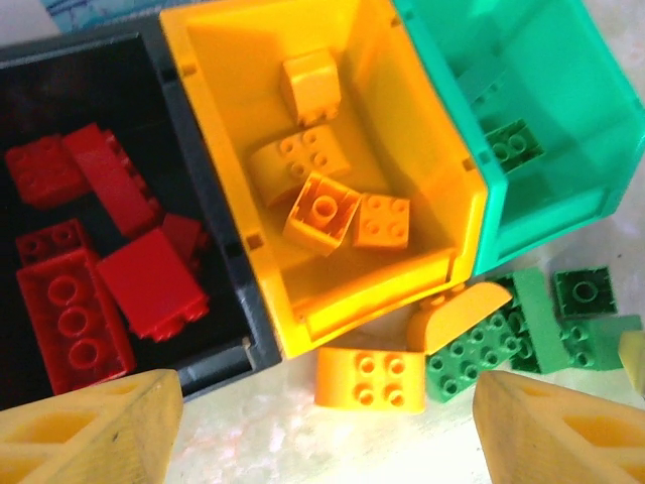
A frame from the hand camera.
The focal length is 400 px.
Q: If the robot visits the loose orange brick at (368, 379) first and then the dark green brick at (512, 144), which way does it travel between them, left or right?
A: right
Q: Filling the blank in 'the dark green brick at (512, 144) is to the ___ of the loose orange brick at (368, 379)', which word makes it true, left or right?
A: right
